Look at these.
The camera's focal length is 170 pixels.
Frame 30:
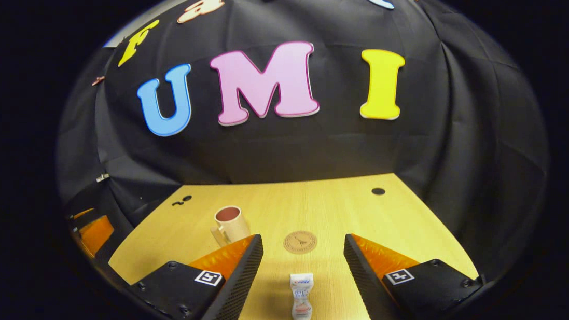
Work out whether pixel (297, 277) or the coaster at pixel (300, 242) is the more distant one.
the coaster at pixel (300, 242)

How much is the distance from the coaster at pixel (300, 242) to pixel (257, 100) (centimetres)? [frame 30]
51.1 cm

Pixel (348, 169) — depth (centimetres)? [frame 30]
65.7 cm

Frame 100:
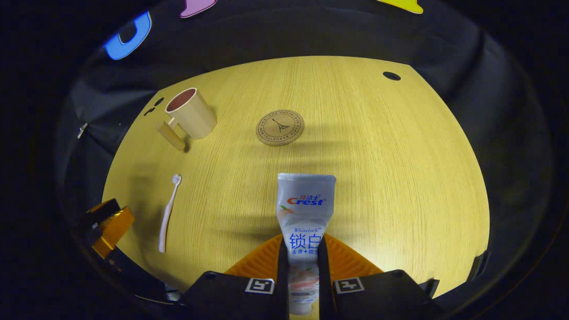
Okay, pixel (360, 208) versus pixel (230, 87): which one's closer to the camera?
pixel (360, 208)

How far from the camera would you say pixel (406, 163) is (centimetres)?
22.7 cm

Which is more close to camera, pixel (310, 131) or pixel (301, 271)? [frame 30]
pixel (301, 271)

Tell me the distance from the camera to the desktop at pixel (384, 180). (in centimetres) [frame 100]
22.2 cm

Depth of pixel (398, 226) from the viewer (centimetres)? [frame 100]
18.2 cm

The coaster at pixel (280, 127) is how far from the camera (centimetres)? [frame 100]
30.5 cm

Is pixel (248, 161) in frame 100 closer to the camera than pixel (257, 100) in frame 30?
yes

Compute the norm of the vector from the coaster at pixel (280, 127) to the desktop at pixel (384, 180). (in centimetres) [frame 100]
20.8 cm

